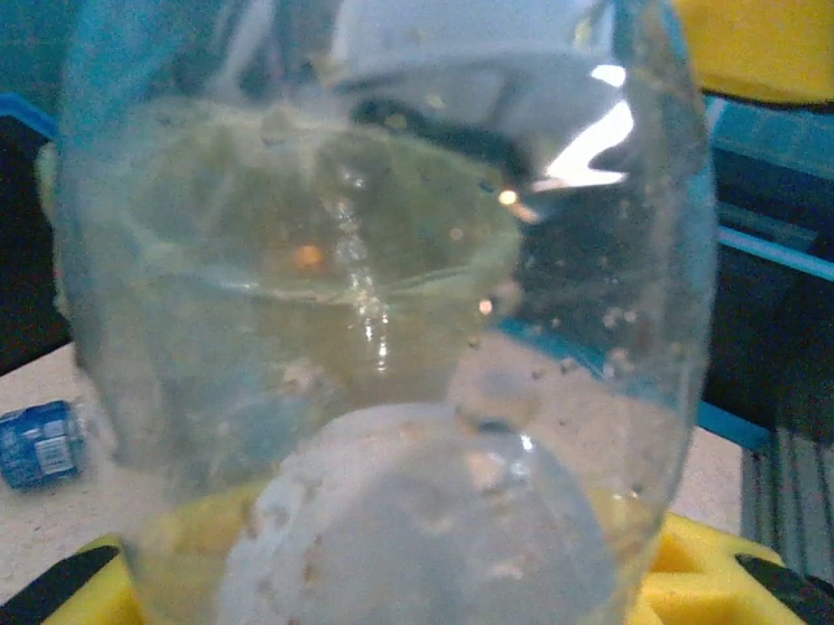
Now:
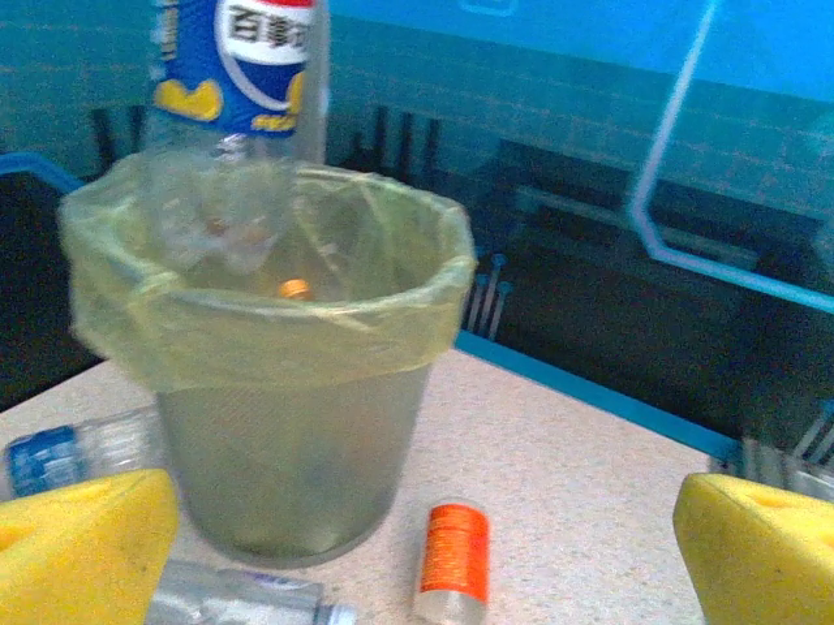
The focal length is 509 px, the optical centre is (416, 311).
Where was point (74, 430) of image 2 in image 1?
[69, 406]
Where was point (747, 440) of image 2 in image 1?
[780, 431]
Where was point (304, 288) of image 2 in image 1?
[319, 256]
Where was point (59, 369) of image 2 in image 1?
[52, 335]
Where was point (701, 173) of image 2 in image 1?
[762, 142]
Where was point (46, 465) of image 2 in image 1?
[37, 445]
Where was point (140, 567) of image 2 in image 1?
on the gripper
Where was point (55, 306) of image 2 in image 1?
[46, 268]
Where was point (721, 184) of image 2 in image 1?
[783, 154]
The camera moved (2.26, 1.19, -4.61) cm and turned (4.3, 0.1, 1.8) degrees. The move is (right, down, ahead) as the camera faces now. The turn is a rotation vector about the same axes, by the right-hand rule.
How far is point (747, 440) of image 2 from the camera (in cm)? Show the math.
Same point in image 1: (780, 431)
Lens distortion: small
Without the rotation = (780, 431) rotated by (-4.3, -0.1, -1.8) degrees = (790, 460)
Disparity in x = 790 − 747 = 43 px
Pixels from centre = 790 − 416 = 374 px
Depth = (focal length × move right − pixels from centre × move ahead) / disparity = (509 × 2.26 − 374 × (-4.61)) / 43 = (1150.34 − (-1724.14)) / 43 = 2874.48 / 43 = 66.8 cm
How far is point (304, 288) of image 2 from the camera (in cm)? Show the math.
Same point in image 1: (319, 256)
Lens distortion: small
Without the rotation = (319, 256) rotated by (-4.3, -0.1, -1.8) degrees = (317, 297)
Disparity in x = 317 − 304 = 13 px
Pixels from centre = 317 − 416 = -99 px
Depth = (focal length × move right − pixels from centre × move ahead) / disparity = (509 × 2.26 − (-99) × (-4.61)) / 13 = (1150.34 − 456.39) / 13 = 693.95 / 13 = 53.4 cm
